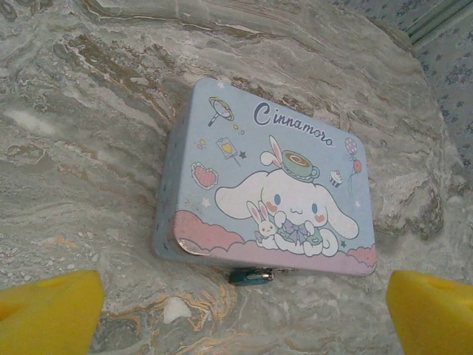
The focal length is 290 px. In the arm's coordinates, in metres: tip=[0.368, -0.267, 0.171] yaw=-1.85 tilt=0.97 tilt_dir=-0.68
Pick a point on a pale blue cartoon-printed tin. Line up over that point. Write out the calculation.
Pale blue cartoon-printed tin: at (264, 188)
Spot straight below the gripper: (144, 298)
Offset right in the picture ≈ 0.060 m
Offset up in the picture ≈ 0.071 m
Picture right, in the arm's axes = (cos(yaw), sin(yaw)) = (cos(-1.85), sin(-1.85)) = (-0.276, -0.961)
Picture up, in the arm's axes = (-sin(yaw), cos(yaw)) = (0.961, -0.276)
Move = offset right × picture right + offset up × picture up = 0.060 × (-0.276, -0.961) + 0.071 × (0.961, -0.276) = (0.052, -0.077) m
New position = tip + move = (0.368, -0.267) + (0.052, -0.077) = (0.420, -0.344) m
Distance to move = √(0.052² + (-0.077)²) = 0.093 m
Lined up before the move (within 0.02 m)? 0.093 ≥ 0.02, so no
